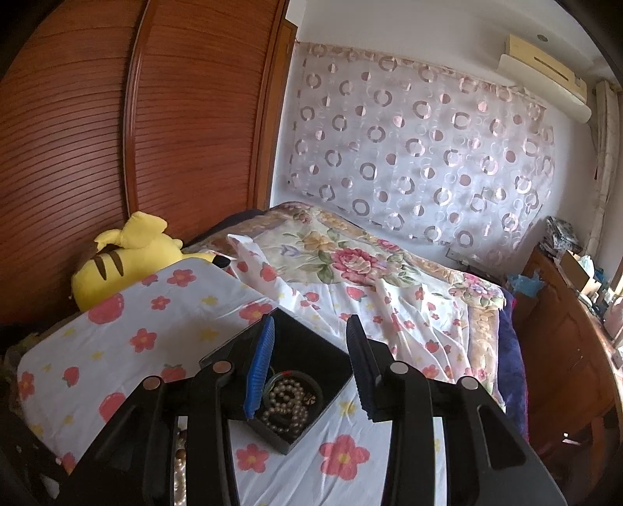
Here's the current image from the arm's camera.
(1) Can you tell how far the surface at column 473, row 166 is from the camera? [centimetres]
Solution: 139.7 centimetres
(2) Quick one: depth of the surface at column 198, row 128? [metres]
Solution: 0.791 metres
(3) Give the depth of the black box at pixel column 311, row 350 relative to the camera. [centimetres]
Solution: 28.0 centimetres
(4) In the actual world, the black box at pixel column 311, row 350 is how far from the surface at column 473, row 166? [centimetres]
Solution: 185.8 centimetres
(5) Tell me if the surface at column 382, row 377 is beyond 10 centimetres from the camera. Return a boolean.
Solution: false
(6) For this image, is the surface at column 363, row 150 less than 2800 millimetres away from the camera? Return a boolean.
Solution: true
